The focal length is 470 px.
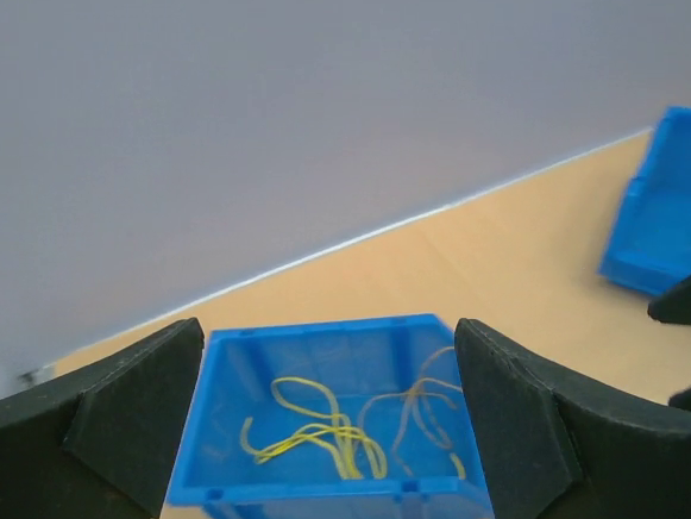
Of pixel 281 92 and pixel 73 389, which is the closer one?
pixel 73 389

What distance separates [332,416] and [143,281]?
0.290 meters

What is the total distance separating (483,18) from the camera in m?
0.525

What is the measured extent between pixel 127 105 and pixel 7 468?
0.441 meters

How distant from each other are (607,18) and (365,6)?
335mm

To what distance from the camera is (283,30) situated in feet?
1.482

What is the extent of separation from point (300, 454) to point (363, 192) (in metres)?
0.334

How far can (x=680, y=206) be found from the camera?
0.604 m

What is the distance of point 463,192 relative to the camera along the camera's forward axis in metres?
0.681

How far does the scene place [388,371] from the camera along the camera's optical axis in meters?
0.441

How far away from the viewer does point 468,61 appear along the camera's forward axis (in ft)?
1.811

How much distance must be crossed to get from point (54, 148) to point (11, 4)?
119 mm

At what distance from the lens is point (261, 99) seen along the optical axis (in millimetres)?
485

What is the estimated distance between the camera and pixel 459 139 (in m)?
0.621

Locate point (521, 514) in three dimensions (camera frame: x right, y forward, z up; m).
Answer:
(0.038, 0.097, -0.054)

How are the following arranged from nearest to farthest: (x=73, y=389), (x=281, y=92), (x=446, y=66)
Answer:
(x=73, y=389) → (x=281, y=92) → (x=446, y=66)

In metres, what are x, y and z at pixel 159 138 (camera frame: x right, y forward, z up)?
(-0.186, 0.469, 0.121)

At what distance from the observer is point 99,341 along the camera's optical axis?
1.924 feet

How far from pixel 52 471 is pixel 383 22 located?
503mm

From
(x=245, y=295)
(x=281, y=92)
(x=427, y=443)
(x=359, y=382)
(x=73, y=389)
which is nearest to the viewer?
(x=73, y=389)

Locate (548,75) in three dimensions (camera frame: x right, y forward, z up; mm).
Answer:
(265, 610, 239)

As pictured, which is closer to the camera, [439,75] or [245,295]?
[439,75]

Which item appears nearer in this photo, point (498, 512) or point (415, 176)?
point (498, 512)
